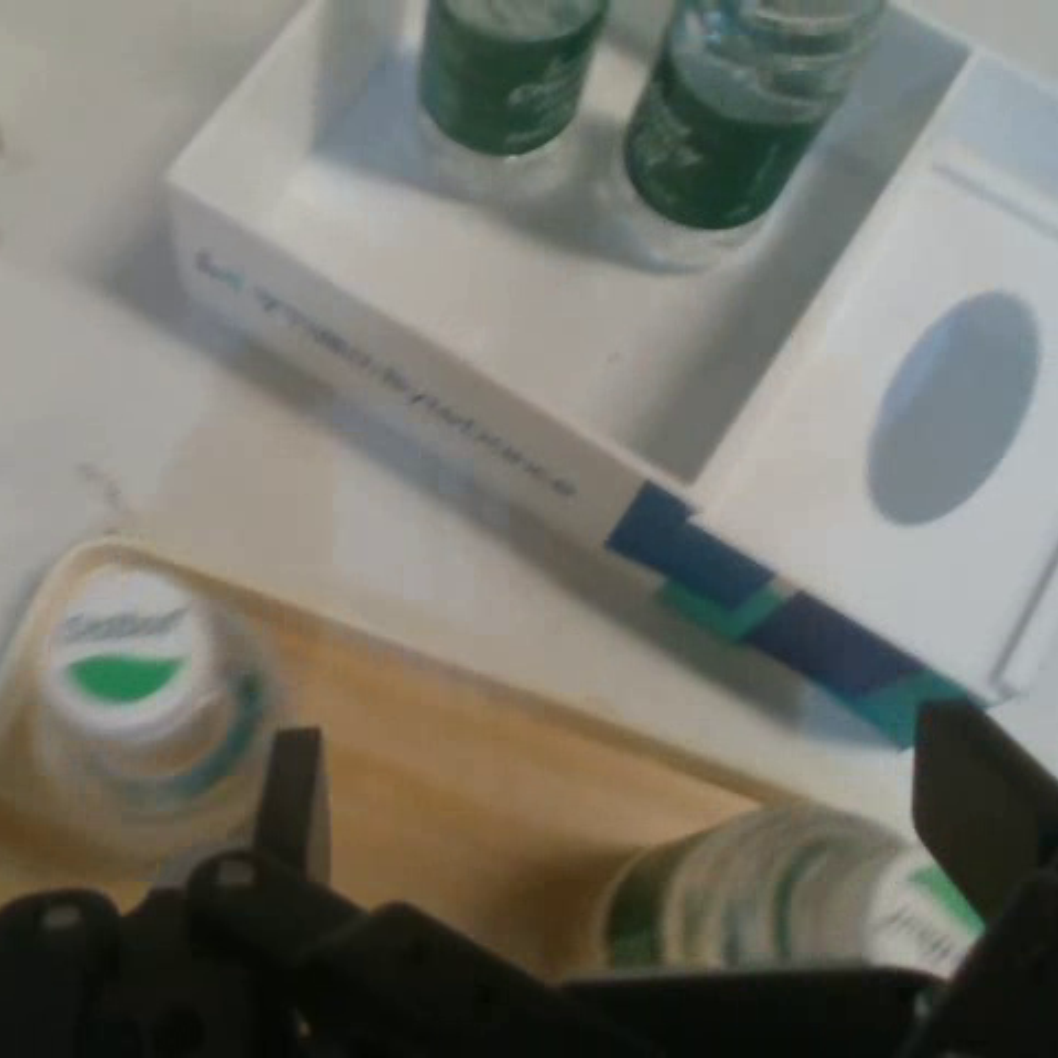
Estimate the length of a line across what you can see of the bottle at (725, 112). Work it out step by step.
Actual span ≈ 5.5 cm
Edge pixels: (651, 78), (806, 149)
Apparent span = √((806 - 651)² + (149 - 78)²) = 170 px
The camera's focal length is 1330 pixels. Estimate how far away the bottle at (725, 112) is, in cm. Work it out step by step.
Depth = focal length × actual span / apparent span = 1330 × 5.5 / 170 = 43.0 cm
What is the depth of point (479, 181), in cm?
50.6
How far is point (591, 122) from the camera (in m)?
0.533
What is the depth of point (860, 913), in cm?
25.4
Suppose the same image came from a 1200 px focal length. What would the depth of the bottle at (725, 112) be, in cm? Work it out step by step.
Depth = focal length × actual span / apparent span = 1200 × 5.5 / 170 = 38.8 cm
